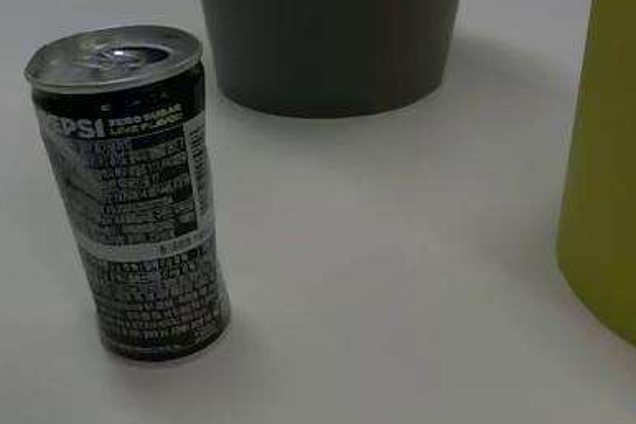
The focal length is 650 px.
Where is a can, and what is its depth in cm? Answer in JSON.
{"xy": [124, 136], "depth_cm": 17.7}
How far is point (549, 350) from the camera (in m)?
0.228
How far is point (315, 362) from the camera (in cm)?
22.9
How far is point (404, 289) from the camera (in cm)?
25.9
